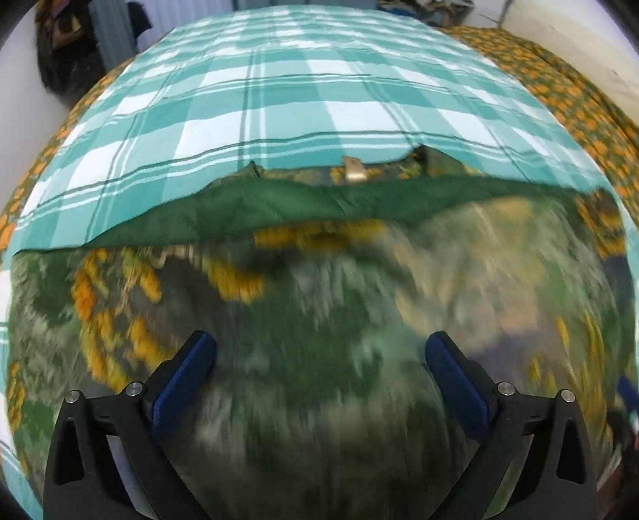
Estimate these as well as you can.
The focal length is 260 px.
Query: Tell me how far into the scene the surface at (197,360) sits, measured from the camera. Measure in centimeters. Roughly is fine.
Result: Close to 9 centimeters.
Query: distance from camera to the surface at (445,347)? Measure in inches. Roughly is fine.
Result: Around 4 inches.
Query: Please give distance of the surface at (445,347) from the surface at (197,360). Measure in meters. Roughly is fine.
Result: That's roughly 0.10 meters.
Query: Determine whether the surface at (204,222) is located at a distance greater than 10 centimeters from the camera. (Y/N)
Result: Y
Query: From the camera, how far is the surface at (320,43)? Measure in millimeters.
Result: Roughly 415 millimeters.
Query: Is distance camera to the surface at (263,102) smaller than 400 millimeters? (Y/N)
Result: Y
